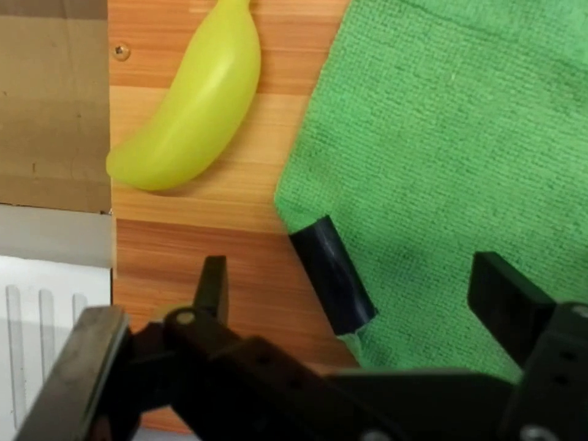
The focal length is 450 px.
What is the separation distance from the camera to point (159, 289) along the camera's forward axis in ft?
0.700

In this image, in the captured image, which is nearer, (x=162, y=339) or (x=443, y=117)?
(x=162, y=339)

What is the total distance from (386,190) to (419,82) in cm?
4.1

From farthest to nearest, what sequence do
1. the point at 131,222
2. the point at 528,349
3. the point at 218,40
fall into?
the point at 131,222, the point at 218,40, the point at 528,349

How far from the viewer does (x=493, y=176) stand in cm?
17.3

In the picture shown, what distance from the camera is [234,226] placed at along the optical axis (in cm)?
20.3

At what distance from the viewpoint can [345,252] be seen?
0.184 m

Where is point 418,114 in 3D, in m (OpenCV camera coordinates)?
(0.046, -0.039, 0.169)

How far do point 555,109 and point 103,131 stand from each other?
10.45 inches

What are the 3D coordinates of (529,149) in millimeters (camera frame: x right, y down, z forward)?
(87, -26, 170)

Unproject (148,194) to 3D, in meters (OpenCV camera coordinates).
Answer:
(-0.067, -0.012, 0.203)

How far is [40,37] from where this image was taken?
11.33 inches

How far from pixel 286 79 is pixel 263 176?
41 mm

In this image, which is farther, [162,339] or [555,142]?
[555,142]

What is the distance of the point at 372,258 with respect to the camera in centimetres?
18.5

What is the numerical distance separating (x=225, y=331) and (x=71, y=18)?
10.37 inches

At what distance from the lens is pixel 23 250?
0.229 meters

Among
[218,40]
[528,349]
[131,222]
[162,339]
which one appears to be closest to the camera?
[162,339]

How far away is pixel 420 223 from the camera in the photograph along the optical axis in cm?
17.8

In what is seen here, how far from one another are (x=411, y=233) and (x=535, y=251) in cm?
4.6

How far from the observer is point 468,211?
175mm

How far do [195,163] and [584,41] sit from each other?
146 millimetres

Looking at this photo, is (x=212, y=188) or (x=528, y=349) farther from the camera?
(x=212, y=188)
